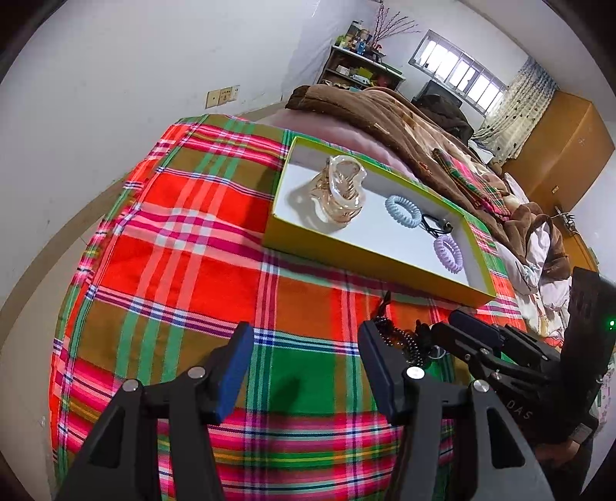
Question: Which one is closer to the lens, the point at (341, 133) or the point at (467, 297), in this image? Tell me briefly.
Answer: The point at (467, 297), by the look of it.

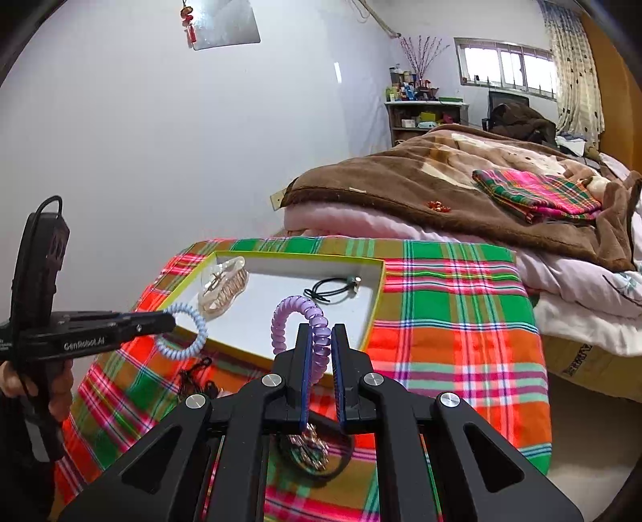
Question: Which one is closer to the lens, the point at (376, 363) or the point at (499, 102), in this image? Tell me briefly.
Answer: The point at (376, 363), by the look of it.

